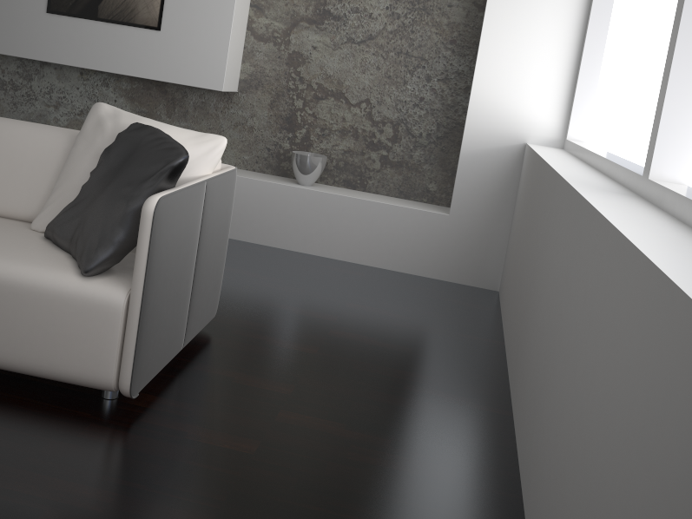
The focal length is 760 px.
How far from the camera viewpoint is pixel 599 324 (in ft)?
5.15

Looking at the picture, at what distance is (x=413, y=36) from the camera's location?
450cm

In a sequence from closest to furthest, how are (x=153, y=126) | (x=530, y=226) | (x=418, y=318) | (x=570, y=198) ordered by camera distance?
(x=570, y=198), (x=153, y=126), (x=530, y=226), (x=418, y=318)

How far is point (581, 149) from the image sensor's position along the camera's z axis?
11.7ft

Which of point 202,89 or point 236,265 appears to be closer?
point 236,265

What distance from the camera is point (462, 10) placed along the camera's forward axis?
442cm

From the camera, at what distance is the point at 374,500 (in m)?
2.11

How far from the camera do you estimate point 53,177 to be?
2.81 meters

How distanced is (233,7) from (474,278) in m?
2.12

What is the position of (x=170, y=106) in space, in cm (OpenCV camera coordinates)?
(-113, -98, 484)

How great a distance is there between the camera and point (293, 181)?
4.69 m

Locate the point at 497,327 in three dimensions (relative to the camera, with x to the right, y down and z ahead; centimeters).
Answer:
(73, 33, 377)

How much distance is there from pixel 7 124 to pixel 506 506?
221 cm

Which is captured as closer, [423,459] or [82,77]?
[423,459]

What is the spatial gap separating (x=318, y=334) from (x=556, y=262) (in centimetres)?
126

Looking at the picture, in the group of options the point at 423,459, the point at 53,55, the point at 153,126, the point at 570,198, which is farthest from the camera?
the point at 53,55

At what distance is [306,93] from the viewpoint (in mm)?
4678

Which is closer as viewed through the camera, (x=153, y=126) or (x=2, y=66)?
(x=153, y=126)

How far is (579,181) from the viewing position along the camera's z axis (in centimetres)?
241

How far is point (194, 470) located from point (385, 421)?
71 cm

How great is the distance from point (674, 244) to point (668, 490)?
0.59 meters

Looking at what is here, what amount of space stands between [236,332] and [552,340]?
4.64ft

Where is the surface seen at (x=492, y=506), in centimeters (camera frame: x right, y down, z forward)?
(40, 66, 218)
